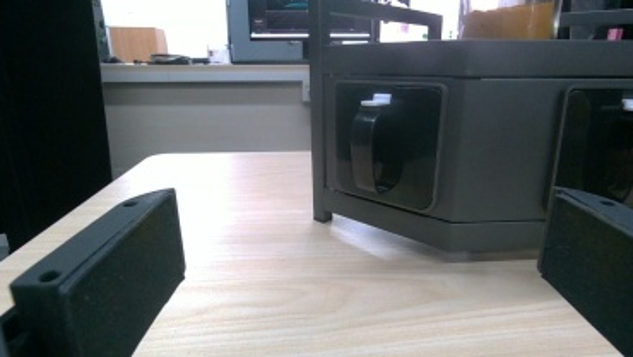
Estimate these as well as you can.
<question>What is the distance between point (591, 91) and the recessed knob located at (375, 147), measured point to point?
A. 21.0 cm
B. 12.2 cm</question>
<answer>B</answer>
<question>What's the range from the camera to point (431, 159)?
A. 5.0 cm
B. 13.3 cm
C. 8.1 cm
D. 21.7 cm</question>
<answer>D</answer>
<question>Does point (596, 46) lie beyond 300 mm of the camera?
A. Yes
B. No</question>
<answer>B</answer>
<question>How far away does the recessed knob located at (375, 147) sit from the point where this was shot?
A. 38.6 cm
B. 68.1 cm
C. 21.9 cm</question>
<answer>C</answer>
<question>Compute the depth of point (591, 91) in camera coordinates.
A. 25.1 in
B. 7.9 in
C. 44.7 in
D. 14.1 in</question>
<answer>B</answer>
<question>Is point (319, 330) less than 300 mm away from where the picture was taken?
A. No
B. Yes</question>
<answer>B</answer>
